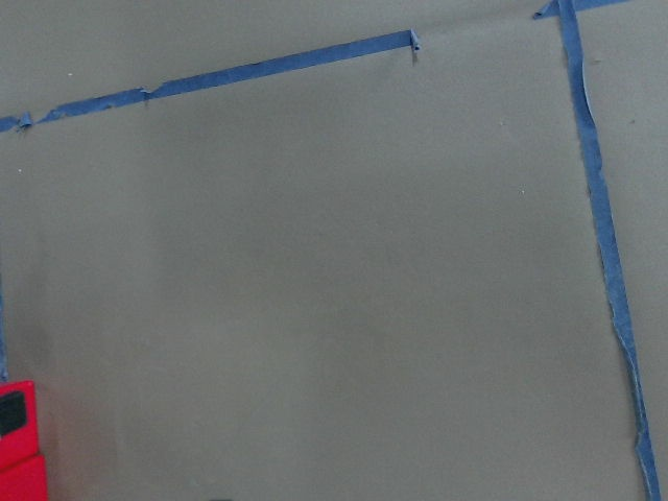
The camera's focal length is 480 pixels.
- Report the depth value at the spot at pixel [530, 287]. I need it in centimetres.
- Approximately 28.1cm.
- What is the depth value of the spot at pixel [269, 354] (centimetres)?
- Approximately 30.4cm.
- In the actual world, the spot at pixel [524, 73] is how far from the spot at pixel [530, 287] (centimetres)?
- Approximately 12.8cm.
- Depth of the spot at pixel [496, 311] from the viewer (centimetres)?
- Approximately 28.4cm.
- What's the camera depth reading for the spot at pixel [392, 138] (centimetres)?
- Approximately 30.0cm.
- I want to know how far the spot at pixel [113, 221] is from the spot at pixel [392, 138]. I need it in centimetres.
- Approximately 19.5cm.
